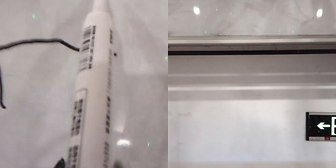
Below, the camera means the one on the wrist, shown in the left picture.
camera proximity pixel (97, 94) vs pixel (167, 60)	Pixel (97, 94).
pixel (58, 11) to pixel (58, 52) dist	2.6 centimetres.
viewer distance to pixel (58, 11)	17.4 centimetres.
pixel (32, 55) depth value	19.0 centimetres.
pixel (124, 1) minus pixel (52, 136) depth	-5.1 centimetres.
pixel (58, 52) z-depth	18.5 centimetres.
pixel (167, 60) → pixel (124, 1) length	4.3 centimetres.
